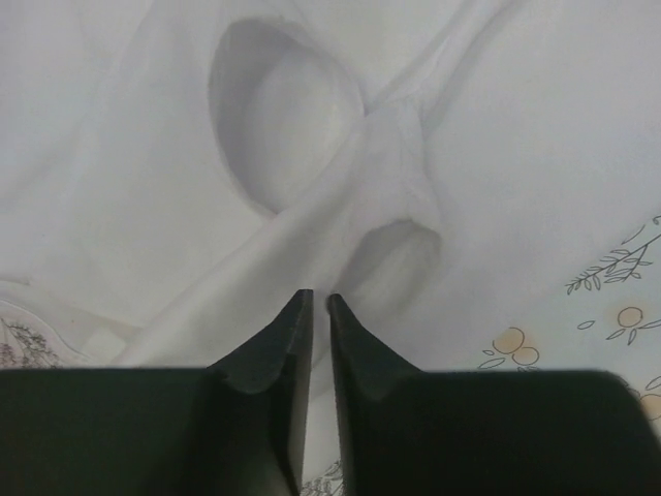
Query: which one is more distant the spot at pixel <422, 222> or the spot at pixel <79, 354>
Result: the spot at pixel <79, 354>
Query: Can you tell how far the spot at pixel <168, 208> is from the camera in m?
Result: roughly 0.176 metres
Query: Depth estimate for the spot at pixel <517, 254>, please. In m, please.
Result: roughly 0.149 metres
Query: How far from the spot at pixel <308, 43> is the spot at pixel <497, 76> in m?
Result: roughly 0.064 metres
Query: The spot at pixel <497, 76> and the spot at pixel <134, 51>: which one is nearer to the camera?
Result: the spot at pixel <497, 76>
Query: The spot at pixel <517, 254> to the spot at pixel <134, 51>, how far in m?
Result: roughly 0.165 metres
